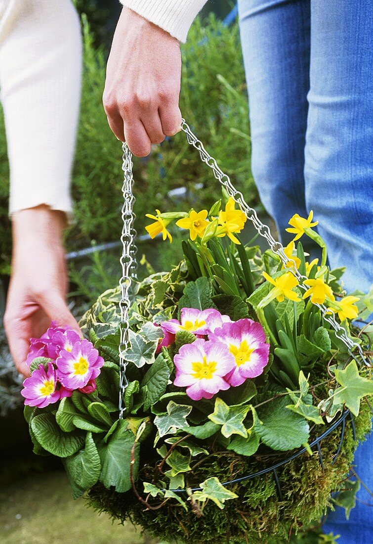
Of the spot at pixel x=5, y=46 and the primrose leaf @ x=118, y=458, the camera is farther from the spot at pixel x=5, y=46.
Looking through the camera, the spot at pixel x=26, y=280 is about 36 inches away.
The range from the camera to the spot at pixel x=333, y=181 is 41 inches.
From the viewpoint of this photo, the spot at pixel x=131, y=123 is 32 inches away.
The segment joining the spot at pixel x=131, y=123 and the primrose leaf @ x=118, y=458 has a length of 13 inches.
The segment joining the spot at pixel x=333, y=181 and the spot at pixel x=5, y=46 has a length of 17 inches.
